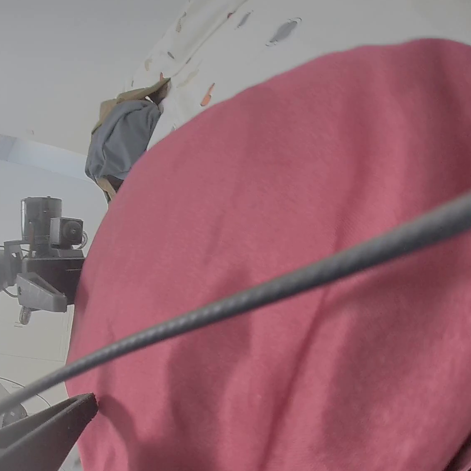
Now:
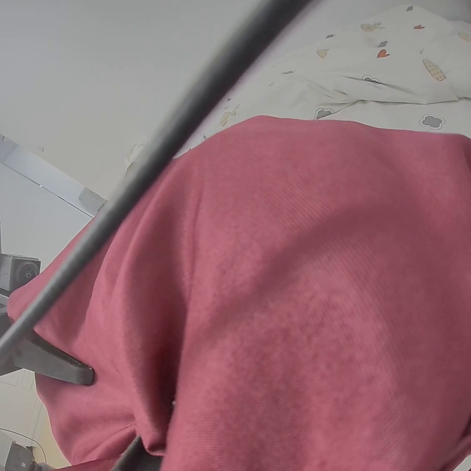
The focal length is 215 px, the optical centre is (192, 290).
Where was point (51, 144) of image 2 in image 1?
[39, 124]
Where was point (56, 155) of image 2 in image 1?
[48, 134]
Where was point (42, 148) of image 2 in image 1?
[33, 132]
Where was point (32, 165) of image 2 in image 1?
[31, 151]
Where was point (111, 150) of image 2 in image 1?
[96, 109]
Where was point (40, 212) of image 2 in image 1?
[52, 194]
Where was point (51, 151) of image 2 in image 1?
[41, 131]
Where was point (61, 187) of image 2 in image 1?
[65, 164]
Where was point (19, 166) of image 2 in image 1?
[19, 157]
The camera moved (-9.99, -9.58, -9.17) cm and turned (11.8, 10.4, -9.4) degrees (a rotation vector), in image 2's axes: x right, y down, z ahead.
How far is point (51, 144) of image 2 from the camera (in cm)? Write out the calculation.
Match in image 1: (39, 124)
Lens distortion: too large to triangulate
Depth by eye ≈ 152.0 cm
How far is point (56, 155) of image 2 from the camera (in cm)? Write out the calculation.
Match in image 1: (48, 134)
Lens distortion: too large to triangulate
Depth by eye ≈ 166.9 cm
